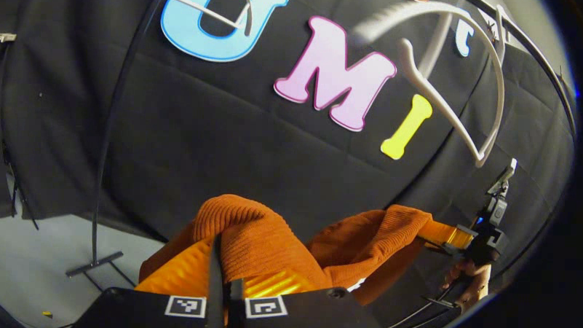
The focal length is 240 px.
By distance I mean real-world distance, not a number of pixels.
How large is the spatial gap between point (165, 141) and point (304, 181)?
0.515 metres

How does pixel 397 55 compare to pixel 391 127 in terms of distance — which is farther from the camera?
pixel 391 127

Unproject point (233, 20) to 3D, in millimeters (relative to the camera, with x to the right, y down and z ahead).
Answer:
(-134, -437, 501)

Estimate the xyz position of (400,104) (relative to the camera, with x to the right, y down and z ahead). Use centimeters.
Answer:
(42.5, -22.5, 78.8)

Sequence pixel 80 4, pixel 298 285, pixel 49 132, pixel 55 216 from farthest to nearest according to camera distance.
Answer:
pixel 55 216
pixel 49 132
pixel 80 4
pixel 298 285

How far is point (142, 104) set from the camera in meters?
0.575

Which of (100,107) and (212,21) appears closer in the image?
(212,21)

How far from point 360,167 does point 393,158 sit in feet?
0.542

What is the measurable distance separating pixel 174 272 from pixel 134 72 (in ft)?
2.221

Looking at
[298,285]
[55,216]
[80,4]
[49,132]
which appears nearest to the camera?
[298,285]

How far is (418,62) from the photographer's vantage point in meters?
0.723

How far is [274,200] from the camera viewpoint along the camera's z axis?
2.932 ft

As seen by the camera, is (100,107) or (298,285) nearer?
(298,285)

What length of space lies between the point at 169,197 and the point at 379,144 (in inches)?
33.33

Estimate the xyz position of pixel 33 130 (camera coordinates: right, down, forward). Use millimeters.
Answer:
(-933, -91, 452)

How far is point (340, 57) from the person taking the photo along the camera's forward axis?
64.4 cm

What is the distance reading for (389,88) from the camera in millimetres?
742

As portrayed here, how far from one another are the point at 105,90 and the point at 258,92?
1.605 feet

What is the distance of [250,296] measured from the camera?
0.083 meters

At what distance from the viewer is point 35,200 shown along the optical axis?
1.866 feet

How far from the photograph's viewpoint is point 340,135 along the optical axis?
78.7cm

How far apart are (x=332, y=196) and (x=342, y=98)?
0.443m

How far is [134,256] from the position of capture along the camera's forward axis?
94.1 centimetres
